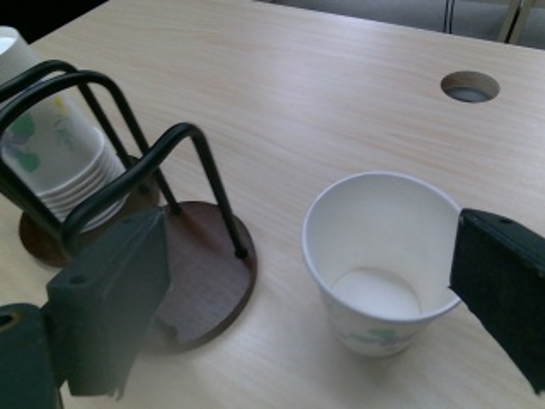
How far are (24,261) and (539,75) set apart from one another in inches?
17.70

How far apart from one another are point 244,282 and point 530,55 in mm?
342

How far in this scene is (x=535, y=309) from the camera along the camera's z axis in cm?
6.9

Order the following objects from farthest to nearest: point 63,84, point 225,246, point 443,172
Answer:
1. point 443,172
2. point 225,246
3. point 63,84

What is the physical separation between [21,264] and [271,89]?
0.855 ft

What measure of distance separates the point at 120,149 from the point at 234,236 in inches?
4.04

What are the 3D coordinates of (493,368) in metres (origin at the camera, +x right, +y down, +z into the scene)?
(0.112, 0.084, 0.185)

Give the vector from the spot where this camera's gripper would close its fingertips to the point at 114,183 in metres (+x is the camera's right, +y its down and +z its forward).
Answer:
(-0.063, -0.016, 0.011)

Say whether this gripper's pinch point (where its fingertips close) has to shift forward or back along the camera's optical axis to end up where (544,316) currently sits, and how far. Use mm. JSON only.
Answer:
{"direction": "back", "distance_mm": 45}

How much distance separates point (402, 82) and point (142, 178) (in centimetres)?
29.3

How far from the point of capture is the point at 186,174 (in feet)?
1.00

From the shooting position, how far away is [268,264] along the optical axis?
24.2cm

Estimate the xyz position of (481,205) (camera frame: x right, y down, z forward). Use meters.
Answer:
(0.141, 0.001, 0.247)

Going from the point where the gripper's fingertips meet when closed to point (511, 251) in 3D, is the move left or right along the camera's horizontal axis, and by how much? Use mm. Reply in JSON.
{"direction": "right", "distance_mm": 39}

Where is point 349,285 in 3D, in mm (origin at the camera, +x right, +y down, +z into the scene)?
(47, 49, 225)

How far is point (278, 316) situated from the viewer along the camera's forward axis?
0.719ft

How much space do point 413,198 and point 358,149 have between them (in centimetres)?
12.8

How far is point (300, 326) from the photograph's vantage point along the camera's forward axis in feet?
0.70

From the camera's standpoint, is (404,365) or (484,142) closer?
(404,365)

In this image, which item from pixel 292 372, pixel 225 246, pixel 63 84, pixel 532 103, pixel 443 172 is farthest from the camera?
pixel 532 103

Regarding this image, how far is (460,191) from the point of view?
0.843 ft

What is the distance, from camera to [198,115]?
35.6 cm

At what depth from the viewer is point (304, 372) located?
0.648 feet

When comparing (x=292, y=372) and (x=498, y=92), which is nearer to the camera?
(x=292, y=372)

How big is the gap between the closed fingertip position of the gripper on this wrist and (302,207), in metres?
0.16

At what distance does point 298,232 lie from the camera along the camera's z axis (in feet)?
0.84

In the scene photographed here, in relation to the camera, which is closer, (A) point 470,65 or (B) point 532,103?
(B) point 532,103
